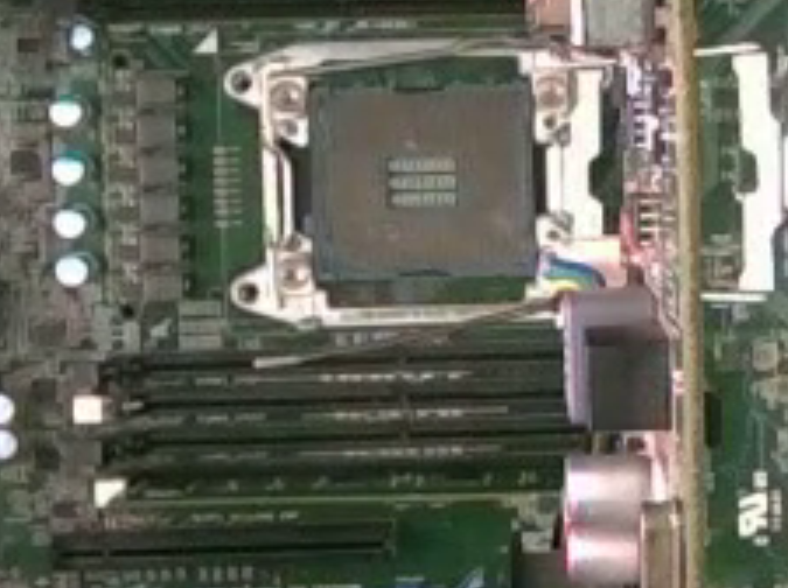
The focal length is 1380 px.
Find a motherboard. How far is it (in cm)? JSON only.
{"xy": [211, 162], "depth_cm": 36.4}
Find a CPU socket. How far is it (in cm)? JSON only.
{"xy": [422, 162], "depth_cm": 36.4}
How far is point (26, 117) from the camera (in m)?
0.362
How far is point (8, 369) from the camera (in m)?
0.364
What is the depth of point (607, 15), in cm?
11.8
